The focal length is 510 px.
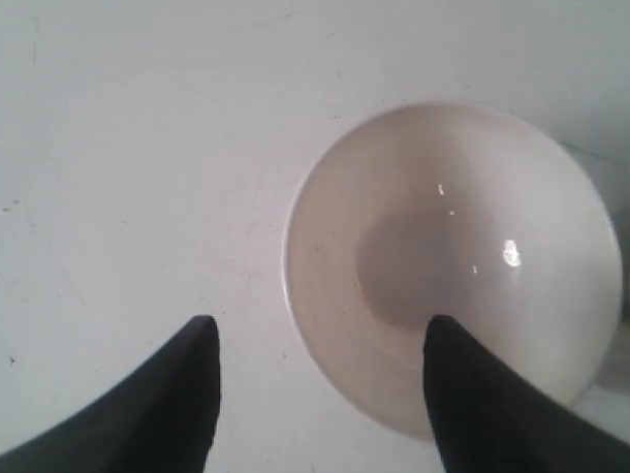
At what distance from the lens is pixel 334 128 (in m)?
0.22

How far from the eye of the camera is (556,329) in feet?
0.72

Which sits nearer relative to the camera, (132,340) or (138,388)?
(138,388)

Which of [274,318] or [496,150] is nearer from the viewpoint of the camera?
[274,318]

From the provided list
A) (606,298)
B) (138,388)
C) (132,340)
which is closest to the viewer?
(138,388)

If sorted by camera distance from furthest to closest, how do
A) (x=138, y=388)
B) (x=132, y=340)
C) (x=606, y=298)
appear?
(x=606, y=298), (x=132, y=340), (x=138, y=388)

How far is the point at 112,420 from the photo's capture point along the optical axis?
76mm

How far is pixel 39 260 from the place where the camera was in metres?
0.20

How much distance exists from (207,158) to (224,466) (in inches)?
4.77

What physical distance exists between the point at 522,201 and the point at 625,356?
0.08m

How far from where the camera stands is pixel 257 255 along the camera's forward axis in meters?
0.21

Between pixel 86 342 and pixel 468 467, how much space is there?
156 millimetres

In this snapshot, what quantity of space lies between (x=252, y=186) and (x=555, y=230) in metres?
0.13

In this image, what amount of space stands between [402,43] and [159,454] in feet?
0.68

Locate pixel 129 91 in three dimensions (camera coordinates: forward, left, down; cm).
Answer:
(21.6, 7.9, -6.2)

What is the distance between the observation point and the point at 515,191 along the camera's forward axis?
22.7 centimetres

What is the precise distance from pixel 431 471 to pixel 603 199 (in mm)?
140

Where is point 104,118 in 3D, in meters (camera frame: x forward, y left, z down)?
(0.213, 0.088, -0.050)

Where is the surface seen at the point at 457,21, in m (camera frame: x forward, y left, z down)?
(0.237, -0.067, -0.101)

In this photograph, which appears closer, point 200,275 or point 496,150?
point 200,275

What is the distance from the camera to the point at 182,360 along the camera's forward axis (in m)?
0.09

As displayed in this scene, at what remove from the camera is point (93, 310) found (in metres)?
0.20

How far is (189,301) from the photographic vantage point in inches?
8.06
